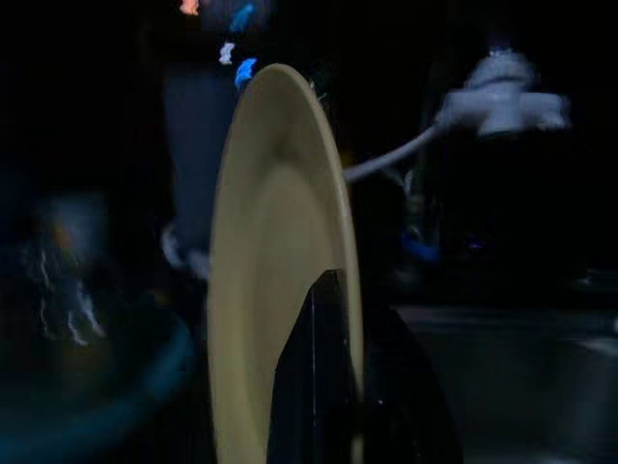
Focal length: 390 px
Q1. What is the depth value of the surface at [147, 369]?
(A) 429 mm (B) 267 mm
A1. (B) 267 mm

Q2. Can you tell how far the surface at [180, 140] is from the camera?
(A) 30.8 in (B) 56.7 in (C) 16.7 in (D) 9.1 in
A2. (C) 16.7 in

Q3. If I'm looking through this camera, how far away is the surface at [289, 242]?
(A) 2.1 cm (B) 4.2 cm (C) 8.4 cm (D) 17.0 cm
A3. (D) 17.0 cm

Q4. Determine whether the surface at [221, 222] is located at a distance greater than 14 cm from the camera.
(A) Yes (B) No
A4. (A) Yes

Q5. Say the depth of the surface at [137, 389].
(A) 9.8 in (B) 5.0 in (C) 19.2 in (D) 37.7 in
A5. (A) 9.8 in

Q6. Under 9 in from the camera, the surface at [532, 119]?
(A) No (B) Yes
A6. (A) No

